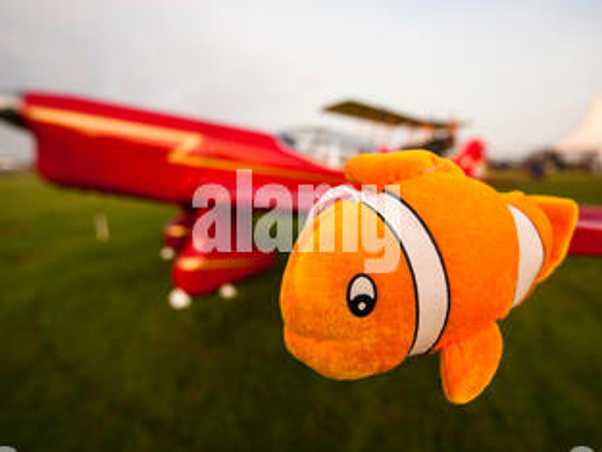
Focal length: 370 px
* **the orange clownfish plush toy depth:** 23.4 cm
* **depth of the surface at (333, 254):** 22.6 cm
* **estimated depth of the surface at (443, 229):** 24.3 cm
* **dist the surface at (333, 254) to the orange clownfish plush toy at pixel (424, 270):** 5.9 cm
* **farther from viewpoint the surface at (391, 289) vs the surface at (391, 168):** the surface at (391, 168)
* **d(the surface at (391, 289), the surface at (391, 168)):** 9.0 cm
